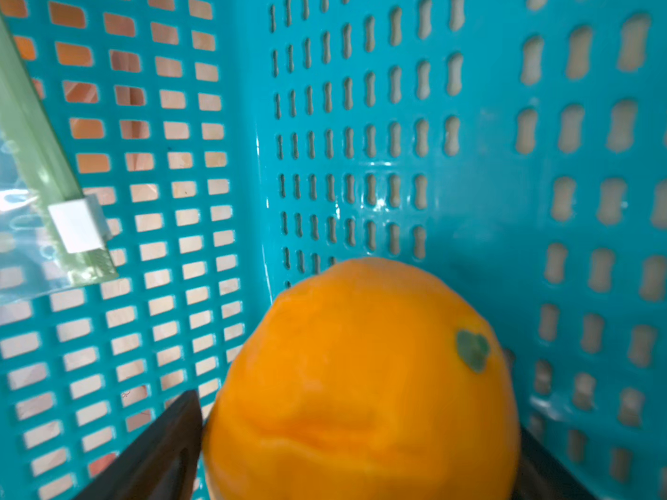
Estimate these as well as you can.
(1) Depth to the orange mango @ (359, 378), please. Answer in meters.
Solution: 0.063m, roughly.
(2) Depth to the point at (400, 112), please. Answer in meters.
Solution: 0.091m, roughly.
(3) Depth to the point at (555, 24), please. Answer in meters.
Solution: 0.065m, roughly.
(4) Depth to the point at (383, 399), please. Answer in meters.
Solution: 0.061m, roughly.
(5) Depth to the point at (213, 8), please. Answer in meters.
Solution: 0.117m, roughly.
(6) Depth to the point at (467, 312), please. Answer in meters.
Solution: 0.071m, roughly.
